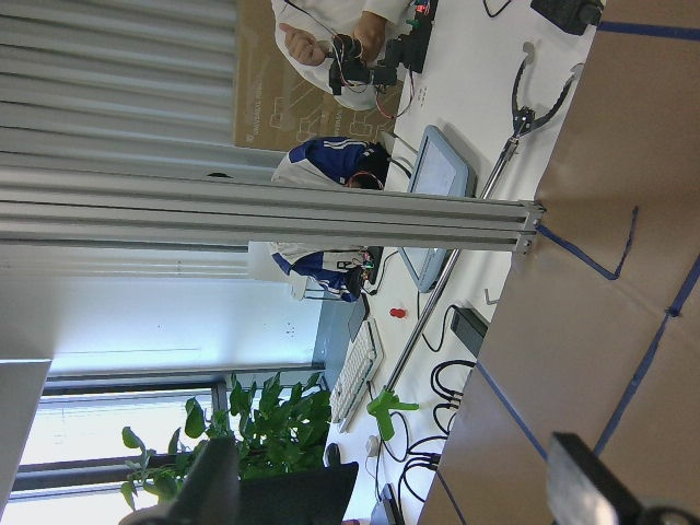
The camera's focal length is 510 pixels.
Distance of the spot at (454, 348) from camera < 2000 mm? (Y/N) Y
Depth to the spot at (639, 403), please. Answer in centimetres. 51.0 cm
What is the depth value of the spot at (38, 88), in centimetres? 290.5 cm
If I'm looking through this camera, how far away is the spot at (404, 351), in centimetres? 100.9 cm
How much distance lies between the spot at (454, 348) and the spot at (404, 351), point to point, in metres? 0.101 m
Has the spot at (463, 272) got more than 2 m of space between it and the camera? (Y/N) N
